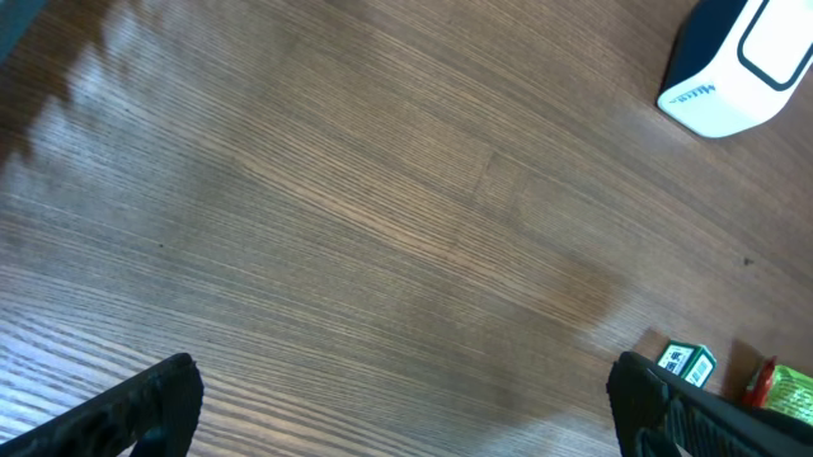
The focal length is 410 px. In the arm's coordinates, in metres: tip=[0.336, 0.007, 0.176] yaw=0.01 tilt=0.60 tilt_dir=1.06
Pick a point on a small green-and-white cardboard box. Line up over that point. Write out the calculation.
Small green-and-white cardboard box: at (687, 359)
Spot straight below the gripper: (312, 295)
Offset right in the image ≈ 0.315 m
Offset up in the image ≈ -0.062 m
Image right, in the arm's axes = (cos(yaw), sin(yaw)) = (cos(0.01), sin(0.01)) = (1.000, 0.010)
Image up, in the arm's axes = (-sin(yaw), cos(yaw)) = (-0.010, 1.000)
Move = offset right × image right + offset up × image up = 0.315 × (1.000, 0.010) + (-0.062) × (-0.010, 1.000) = (0.316, -0.059) m
New position = tip + move = (0.336, 0.007) + (0.316, -0.059) = (0.652, -0.052) m
Distance to move = √(0.316² + (-0.059)²) = 0.321 m
Already lined up (within 0.02 m)? 0.321 ≥ 0.02, so no
